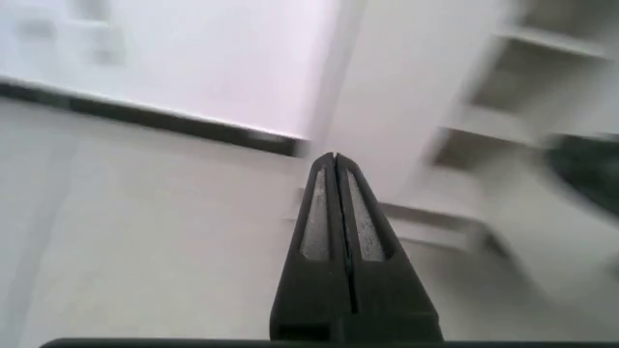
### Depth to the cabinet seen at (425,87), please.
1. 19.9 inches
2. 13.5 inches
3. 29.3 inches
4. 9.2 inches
1

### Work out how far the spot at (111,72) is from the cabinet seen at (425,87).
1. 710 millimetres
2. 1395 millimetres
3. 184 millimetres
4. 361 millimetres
1

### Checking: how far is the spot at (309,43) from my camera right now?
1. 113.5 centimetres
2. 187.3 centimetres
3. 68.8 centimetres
3

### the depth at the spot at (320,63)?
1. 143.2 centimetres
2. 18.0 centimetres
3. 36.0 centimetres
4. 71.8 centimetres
4

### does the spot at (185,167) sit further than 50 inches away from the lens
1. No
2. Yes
1

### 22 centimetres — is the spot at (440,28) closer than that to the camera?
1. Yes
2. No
2

